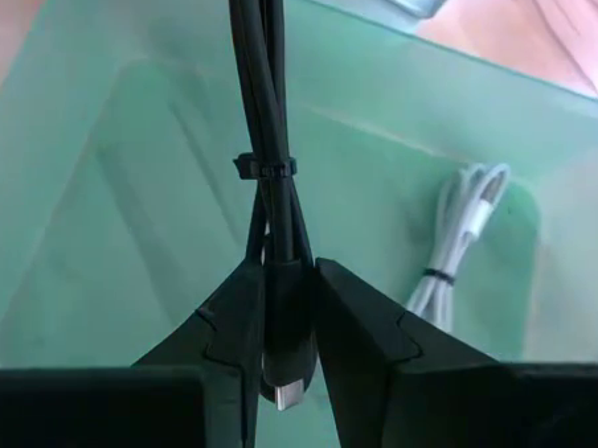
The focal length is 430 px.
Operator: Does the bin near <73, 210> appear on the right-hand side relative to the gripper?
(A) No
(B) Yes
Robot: (A)
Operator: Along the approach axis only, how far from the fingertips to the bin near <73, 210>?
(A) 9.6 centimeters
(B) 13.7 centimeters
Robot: (A)
